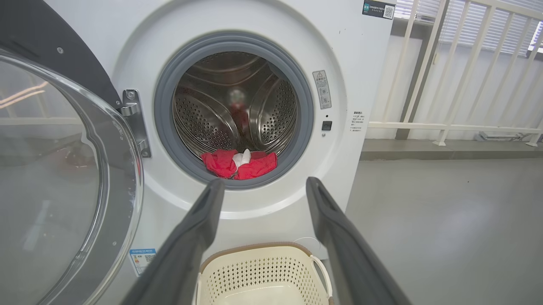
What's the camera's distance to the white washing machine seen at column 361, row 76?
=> Roughly 42.2 centimeters.
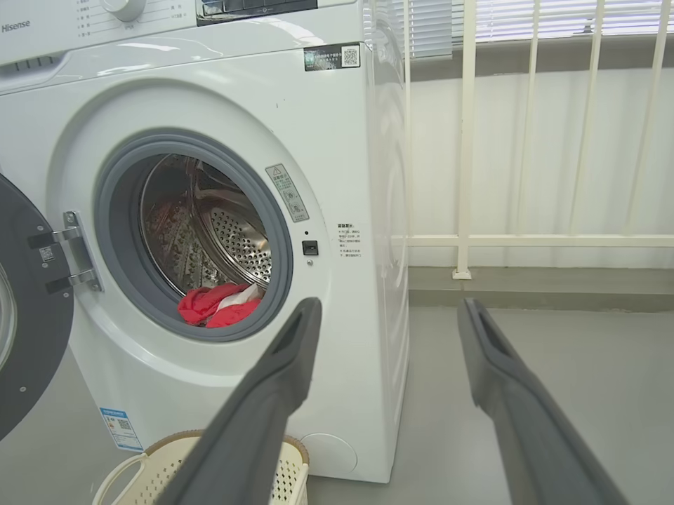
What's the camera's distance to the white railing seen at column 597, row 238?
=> Roughly 117.9 centimeters.
